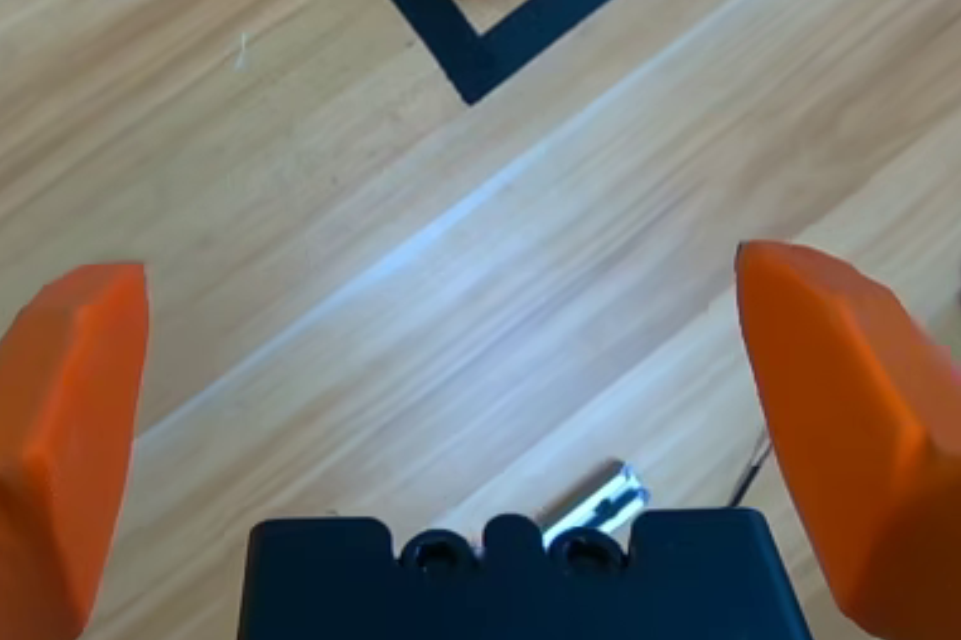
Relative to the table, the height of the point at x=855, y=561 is 27.3 cm.
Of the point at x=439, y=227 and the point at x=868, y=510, the point at x=439, y=227 is lower.
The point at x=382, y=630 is 30.2 cm above the table.
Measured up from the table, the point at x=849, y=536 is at 27.2 cm.
